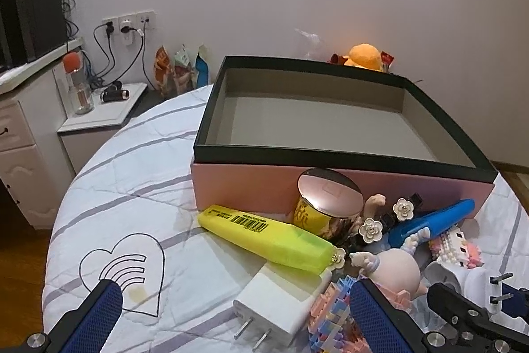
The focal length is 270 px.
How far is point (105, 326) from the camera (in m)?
0.088
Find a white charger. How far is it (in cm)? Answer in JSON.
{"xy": [275, 301], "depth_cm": 14.4}
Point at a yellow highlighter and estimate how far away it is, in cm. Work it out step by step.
Pixel: (283, 243)
Edge pixels: (264, 258), (275, 220)
Span in the image = √((275 − 264)² + (258 − 220)²) = 40 px
Real span ≈ 2.5 cm
Distance from the camera = focal length × real span / span in the image = 270 × 2.5 / 40 = 16.9 cm
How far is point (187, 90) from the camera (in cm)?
109.9
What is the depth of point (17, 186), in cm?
89.7
